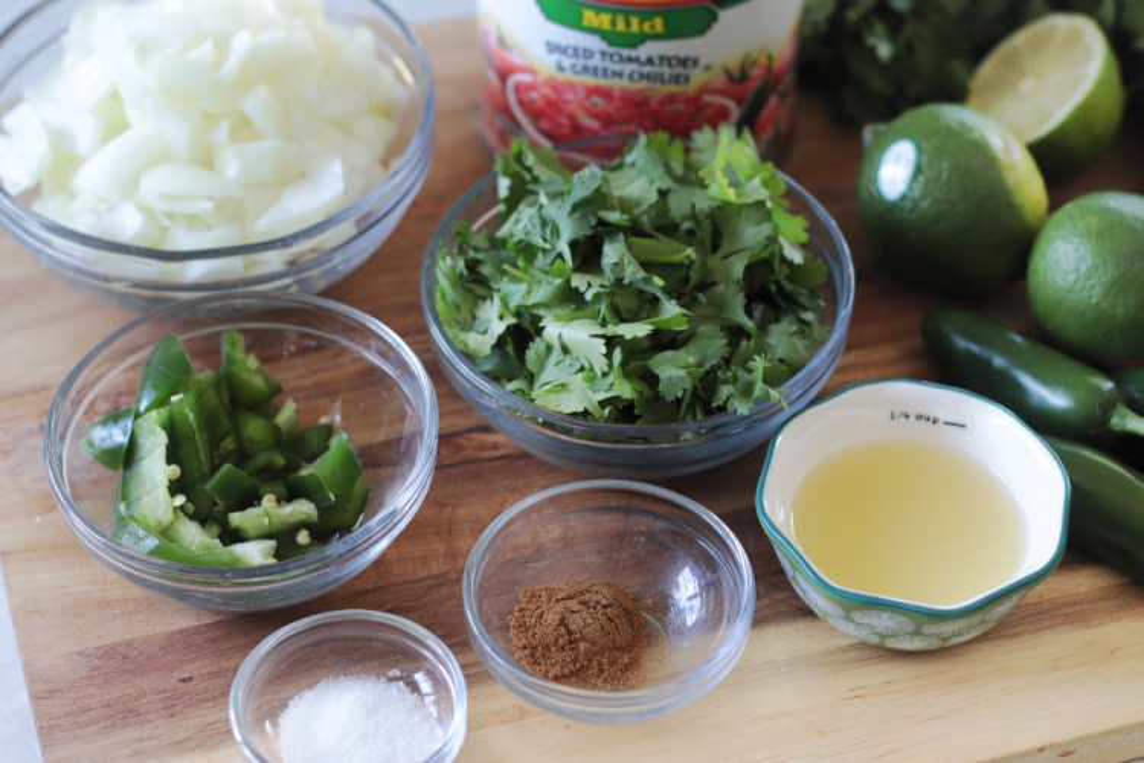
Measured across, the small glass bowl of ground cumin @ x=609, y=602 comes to 7 centimetres.
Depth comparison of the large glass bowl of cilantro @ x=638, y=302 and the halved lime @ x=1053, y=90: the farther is the halved lime.
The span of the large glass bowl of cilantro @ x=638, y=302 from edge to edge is 11 centimetres.
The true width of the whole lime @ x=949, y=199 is 5 centimetres.
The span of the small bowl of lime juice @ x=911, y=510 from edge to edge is 8 centimetres.
